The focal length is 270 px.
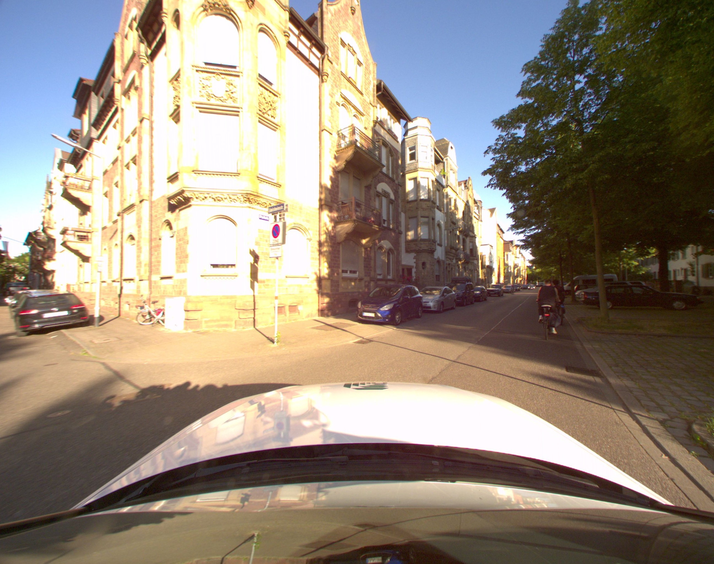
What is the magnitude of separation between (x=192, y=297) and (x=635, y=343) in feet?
43.4

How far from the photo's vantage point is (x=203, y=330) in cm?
894

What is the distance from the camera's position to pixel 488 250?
4841 centimetres

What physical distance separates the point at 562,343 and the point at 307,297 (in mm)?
9082

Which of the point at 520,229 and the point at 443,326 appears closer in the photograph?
the point at 443,326

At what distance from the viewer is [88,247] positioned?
1837cm

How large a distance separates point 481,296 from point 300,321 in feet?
65.0

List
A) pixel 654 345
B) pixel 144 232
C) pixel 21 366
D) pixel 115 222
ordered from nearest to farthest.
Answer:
pixel 21 366 < pixel 654 345 < pixel 144 232 < pixel 115 222

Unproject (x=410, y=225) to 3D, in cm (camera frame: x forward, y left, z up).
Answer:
(2460, -450, 496)

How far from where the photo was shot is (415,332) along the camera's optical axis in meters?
9.17

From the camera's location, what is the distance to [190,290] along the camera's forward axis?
29.8ft

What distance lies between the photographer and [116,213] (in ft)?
52.1

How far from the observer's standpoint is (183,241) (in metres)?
9.52

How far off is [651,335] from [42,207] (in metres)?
73.7

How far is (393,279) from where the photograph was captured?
61.5 feet

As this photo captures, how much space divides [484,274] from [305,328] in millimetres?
43969

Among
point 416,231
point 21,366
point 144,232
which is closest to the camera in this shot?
point 21,366

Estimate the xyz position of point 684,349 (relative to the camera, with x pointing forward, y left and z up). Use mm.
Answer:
(6342, -7654, -1628)

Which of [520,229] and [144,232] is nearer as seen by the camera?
[144,232]

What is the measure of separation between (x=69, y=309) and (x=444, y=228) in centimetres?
2754

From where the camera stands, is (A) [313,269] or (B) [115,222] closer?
(A) [313,269]

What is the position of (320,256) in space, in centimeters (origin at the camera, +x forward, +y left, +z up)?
(1238, 193, 109)

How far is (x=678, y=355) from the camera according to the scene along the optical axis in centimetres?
589
